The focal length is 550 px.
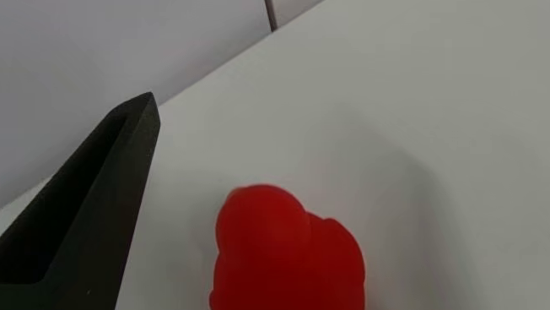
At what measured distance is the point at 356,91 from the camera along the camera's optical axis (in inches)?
9.04

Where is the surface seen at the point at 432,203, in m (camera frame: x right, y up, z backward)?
(0.057, -0.018, -0.191)

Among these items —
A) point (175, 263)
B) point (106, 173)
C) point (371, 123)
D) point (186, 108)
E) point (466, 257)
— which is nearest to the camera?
point (106, 173)

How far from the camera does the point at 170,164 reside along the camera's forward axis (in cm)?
22.4

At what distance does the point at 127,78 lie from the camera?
0.228 meters

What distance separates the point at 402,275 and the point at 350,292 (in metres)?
0.029

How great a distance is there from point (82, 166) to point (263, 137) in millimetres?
128

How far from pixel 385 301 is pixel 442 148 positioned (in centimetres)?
6.5

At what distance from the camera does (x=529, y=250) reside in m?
0.174

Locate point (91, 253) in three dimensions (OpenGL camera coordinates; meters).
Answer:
(-0.028, -0.015, -0.088)

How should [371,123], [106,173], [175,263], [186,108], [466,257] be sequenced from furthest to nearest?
[186,108] → [371,123] → [175,263] → [466,257] → [106,173]

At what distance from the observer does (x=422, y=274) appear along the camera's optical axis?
0.581 ft

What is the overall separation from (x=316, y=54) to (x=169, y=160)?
0.266 feet

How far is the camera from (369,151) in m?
0.210

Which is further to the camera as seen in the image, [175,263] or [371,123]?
[371,123]

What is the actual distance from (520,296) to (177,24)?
0.164m

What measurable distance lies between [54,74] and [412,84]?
14.0cm

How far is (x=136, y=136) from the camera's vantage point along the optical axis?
112 mm

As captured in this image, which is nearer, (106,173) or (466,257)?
(106,173)

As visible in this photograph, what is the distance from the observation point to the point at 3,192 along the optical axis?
0.225m

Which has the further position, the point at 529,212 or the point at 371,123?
the point at 371,123

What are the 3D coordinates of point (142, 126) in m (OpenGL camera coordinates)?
(-0.027, 0.006, -0.118)

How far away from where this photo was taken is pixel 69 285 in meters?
0.080
